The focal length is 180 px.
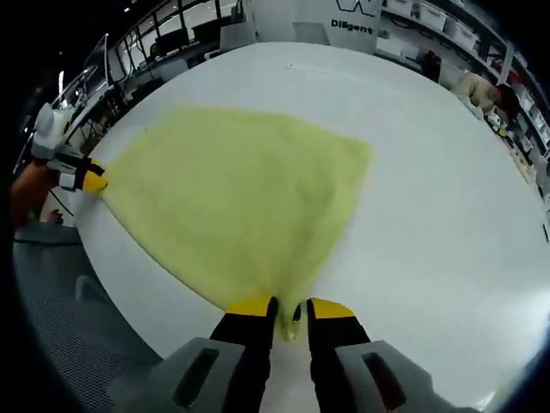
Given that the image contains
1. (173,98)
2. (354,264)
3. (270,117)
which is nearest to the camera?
(354,264)

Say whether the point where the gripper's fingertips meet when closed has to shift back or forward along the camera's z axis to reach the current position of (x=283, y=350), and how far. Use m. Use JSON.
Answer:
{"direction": "back", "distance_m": 0.025}

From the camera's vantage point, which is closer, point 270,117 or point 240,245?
point 240,245

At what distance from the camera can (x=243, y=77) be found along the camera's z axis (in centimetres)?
33.1

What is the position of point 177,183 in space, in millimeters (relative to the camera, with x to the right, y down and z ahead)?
(-119, -35, 171)

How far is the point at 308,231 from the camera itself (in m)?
0.141

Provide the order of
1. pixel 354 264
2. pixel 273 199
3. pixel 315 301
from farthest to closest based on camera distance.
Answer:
pixel 273 199
pixel 354 264
pixel 315 301

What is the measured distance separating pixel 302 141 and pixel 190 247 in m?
0.157

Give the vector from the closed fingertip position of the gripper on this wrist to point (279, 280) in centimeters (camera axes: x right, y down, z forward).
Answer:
(-1.6, -0.9, -0.1)

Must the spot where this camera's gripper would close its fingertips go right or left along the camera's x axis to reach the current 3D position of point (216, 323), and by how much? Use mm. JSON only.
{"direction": "left", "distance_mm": 64}

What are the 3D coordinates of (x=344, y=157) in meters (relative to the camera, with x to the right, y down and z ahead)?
(0.061, -0.061, 0.177)

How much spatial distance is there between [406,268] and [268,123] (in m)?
0.221

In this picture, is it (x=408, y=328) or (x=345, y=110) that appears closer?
(x=408, y=328)

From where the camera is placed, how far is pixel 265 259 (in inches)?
5.29

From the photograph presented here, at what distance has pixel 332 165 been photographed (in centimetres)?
17.1

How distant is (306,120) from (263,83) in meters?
0.175

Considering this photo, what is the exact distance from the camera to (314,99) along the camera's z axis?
0.830ft

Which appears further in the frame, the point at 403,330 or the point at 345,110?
the point at 345,110

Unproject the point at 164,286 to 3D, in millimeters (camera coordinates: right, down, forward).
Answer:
(-107, 62, 125)

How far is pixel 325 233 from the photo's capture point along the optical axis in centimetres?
14.0

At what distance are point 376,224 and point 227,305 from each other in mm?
140

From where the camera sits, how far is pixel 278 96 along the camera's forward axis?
260 mm

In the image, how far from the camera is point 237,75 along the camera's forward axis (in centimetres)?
34.4

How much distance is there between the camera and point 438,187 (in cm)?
16.6

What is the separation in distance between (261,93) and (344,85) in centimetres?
17.3

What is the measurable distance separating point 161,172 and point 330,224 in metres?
0.204

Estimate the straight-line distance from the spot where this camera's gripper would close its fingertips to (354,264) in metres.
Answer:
0.046
